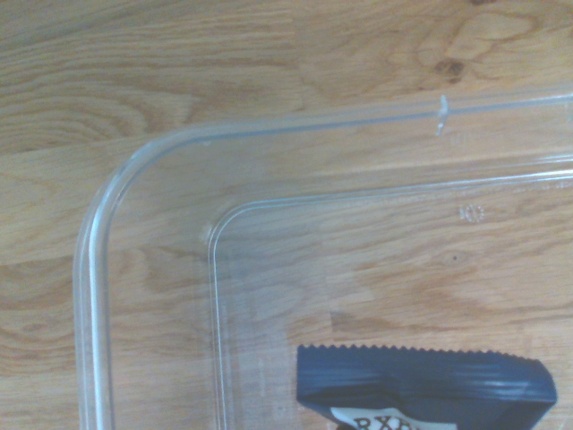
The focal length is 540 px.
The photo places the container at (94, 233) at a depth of 249 mm.
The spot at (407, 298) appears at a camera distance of 232 mm.
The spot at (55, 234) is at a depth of 251 mm.
